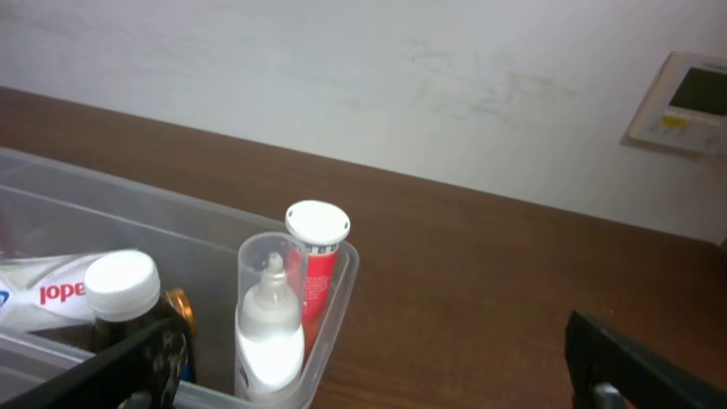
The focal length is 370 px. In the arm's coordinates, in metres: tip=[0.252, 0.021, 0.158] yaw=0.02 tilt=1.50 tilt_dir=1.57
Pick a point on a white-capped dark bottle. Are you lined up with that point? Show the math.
White-capped dark bottle: pixel (119, 289)
Spot straight below the gripper: below the image
Gap right in the image ≈ -0.102 m
Gap up in the image ≈ 0.062 m
Image right, in the arm's axes = (cos(yaw), sin(yaw)) = (cos(0.02), sin(0.02)) = (1.000, 0.020)
Image up, in the arm's axes = (-sin(yaw), cos(yaw)) = (-0.020, 1.000)
Move = gap right · image right + gap up · image up = -0.102 · (1.000, 0.020) + 0.062 · (-0.020, 1.000) = (-0.103, 0.060) m
Goal = tip + move = (0.252, 0.021) + (-0.103, 0.060) = (0.149, 0.081) m
Length of the move = √((-0.103)² + 0.060²) = 0.119 m
Lined up (within 0.02 m)? 0.119 ≥ 0.02, so no
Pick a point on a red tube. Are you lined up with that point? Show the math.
Red tube: pixel (315, 256)
Spot straight below the gripper: below the image
Gap right in the image ≈ -0.016 m
Gap up in the image ≈ 0.087 m
Image right, in the arm's axes = (cos(yaw), sin(yaw)) = (cos(0.02), sin(0.02)) = (1.000, 0.020)
Image up, in the arm's axes = (-sin(yaw), cos(yaw)) = (-0.020, 1.000)
Move = gap right · image right + gap up · image up = -0.016 · (1.000, 0.020) + 0.087 · (-0.020, 1.000) = (-0.018, 0.087) m
Goal = tip + move = (0.252, 0.021) + (-0.018, 0.087) = (0.234, 0.108) m
Length of the move = √((-0.018)² + 0.087²) = 0.089 m
Lined up (within 0.02 m)? 0.089 ≥ 0.02, so no
